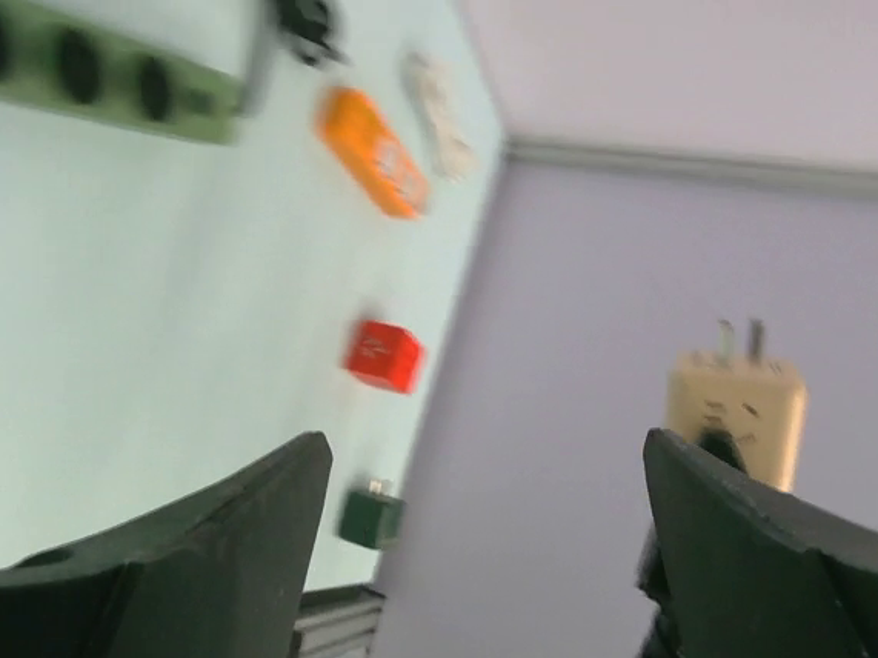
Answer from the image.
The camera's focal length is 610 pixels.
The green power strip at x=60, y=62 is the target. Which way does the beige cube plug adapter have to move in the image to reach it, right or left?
Left.
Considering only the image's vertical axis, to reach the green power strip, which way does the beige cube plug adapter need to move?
Up.
